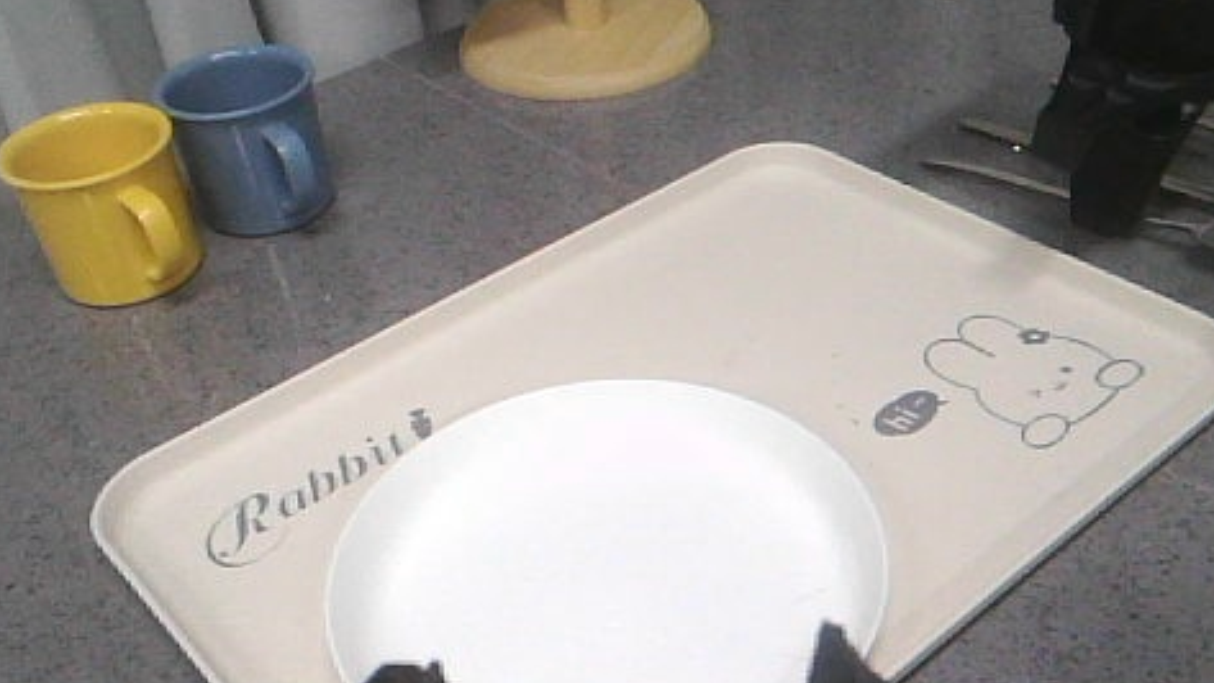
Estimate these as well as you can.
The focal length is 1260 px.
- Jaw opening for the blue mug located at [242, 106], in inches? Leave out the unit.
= 2.5
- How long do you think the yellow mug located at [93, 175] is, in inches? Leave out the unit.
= 3.6
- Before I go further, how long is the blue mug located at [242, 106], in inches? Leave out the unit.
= 3.6
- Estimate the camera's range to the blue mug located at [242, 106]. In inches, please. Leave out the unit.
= 24.4
